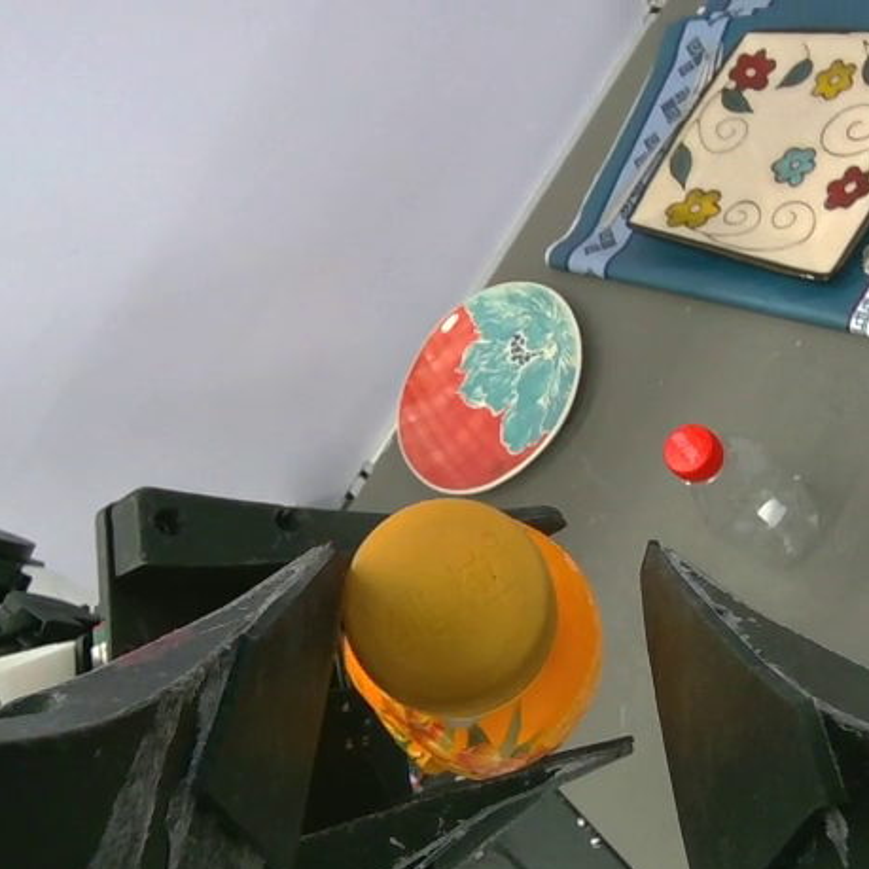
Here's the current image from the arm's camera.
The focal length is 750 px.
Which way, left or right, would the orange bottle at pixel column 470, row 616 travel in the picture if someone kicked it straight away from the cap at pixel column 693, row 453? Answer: left
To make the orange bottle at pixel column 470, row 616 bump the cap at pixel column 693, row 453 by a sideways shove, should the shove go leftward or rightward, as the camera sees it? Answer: rightward
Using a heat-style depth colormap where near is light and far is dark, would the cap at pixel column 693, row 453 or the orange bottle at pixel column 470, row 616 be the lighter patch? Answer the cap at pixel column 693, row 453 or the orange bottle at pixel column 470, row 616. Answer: the orange bottle
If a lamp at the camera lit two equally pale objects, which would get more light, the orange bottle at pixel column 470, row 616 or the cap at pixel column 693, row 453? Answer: the orange bottle
